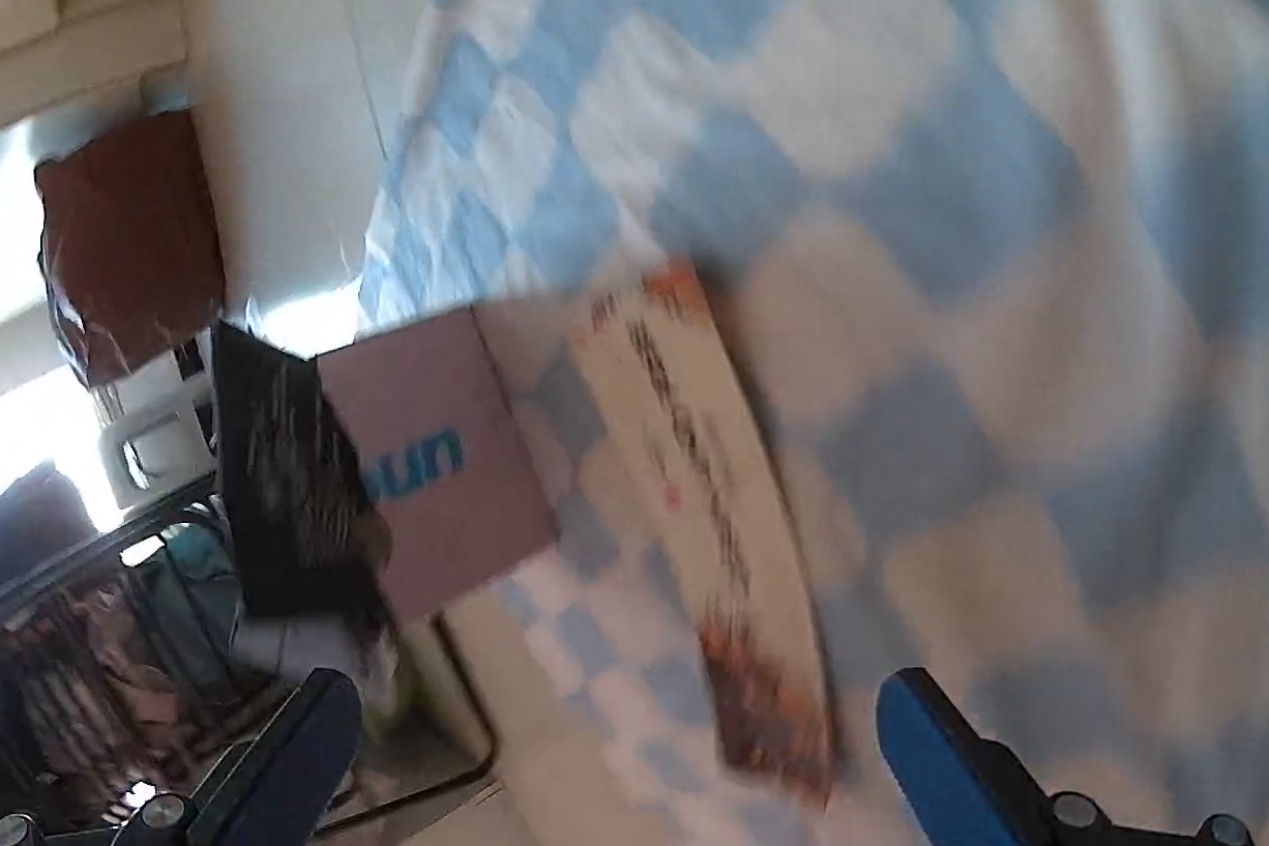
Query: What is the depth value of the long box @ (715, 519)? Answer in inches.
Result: 10.6
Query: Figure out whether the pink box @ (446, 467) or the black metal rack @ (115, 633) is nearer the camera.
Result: pink box
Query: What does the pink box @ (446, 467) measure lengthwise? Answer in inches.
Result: 5.9
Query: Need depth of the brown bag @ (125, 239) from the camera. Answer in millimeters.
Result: 801
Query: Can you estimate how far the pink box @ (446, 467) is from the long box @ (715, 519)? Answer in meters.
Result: 0.152
